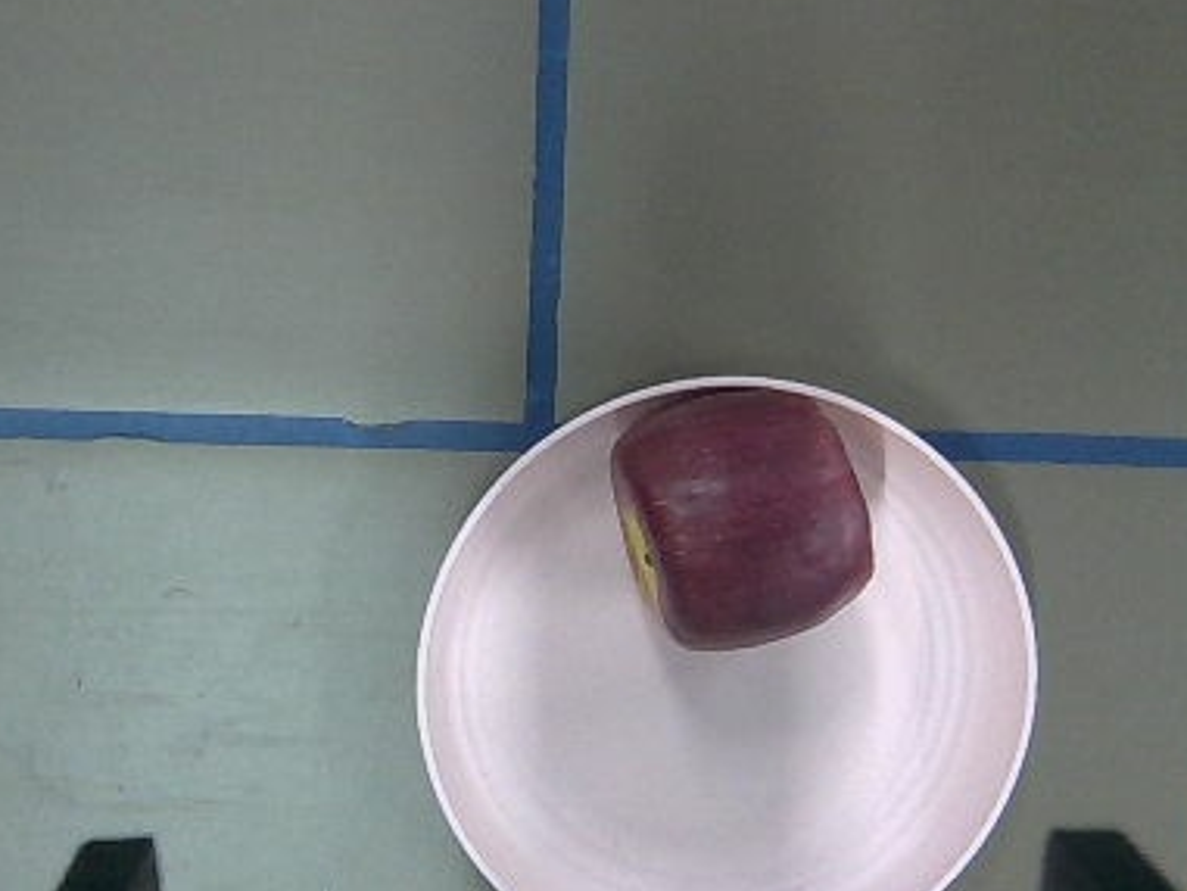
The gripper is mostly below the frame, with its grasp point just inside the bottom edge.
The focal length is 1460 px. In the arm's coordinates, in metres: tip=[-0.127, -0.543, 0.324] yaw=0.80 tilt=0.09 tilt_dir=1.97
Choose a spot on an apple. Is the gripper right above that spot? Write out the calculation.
Apple: pixel (739, 500)
Spot straight below the gripper: (519, 518)
Error right in the image ~ 0.060 m
Error up in the image ~ 0.011 m
Image right, in the arm's axes = (cos(yaw), sin(yaw)) = (cos(0.80), sin(0.80)) = (0.697, 0.717)
Image up, in the arm's axes = (-sin(yaw), cos(yaw)) = (-0.717, 0.697)
Move = error right * image right + error up * image up = 0.060 * (0.697, 0.717) + 0.011 * (-0.717, 0.697) = (0.034, 0.051) m
New position = tip + move = (-0.127, -0.543) + (0.034, 0.051) = (-0.093, -0.492) m
Length of the move = sqrt(0.034**2 + 0.051**2) = 0.061 m
Lined up (within 0.02 m)? 0.061 >= 0.02, so no
